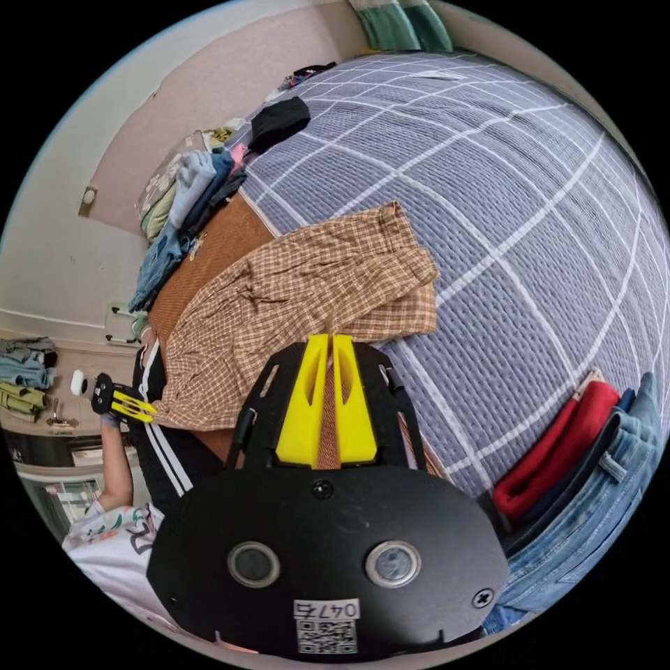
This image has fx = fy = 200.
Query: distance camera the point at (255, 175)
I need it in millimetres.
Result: About 349 mm.
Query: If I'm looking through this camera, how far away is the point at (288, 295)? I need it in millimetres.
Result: About 271 mm.
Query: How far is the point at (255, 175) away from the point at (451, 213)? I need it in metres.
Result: About 0.44 m.
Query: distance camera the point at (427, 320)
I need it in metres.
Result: About 0.20 m.
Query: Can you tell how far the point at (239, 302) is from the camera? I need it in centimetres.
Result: About 30 cm.
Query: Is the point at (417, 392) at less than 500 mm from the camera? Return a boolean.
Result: True
